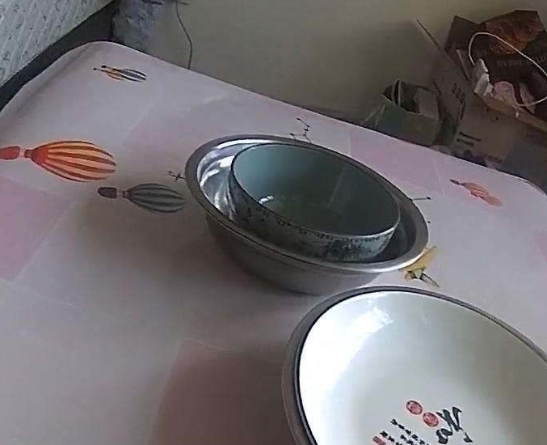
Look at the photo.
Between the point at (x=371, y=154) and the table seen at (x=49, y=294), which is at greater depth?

point at (x=371, y=154)

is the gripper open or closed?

can't tell, it's not in view

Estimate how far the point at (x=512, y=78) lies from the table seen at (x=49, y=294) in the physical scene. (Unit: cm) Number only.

164

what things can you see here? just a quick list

there's a table with a patterned cover, a metal bowl, a green bowl, a white bowl, a cardboard box and a greenish container or bag in the back.

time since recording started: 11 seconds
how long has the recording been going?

it's been going for 11 seconds.

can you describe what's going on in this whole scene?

a table with a pale pink cover printed with hot air balloons has some bowls on it. a green bowl sits inside a metal one, and a white bowl with red and black markings is closer to the camera. behind the table there's a plain wall and a cardboard box with stuff in it.

